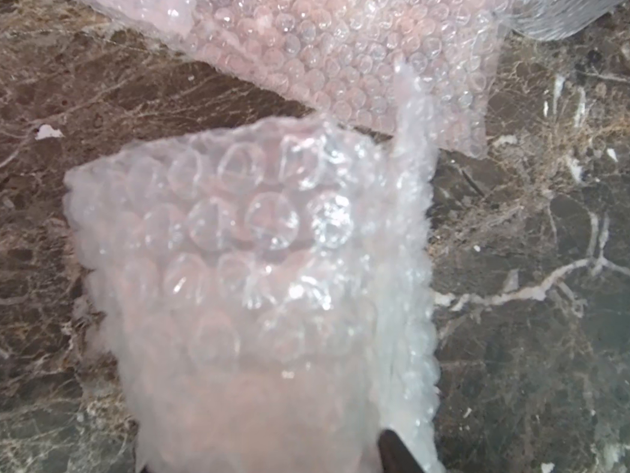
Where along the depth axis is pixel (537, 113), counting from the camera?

22.7 cm

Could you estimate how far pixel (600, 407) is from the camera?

22.1 cm

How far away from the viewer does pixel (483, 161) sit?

21.1 cm

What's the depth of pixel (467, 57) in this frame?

20.8 cm

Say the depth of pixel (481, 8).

21.1 cm

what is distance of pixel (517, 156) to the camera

21.9 cm

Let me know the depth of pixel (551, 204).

22.4 cm

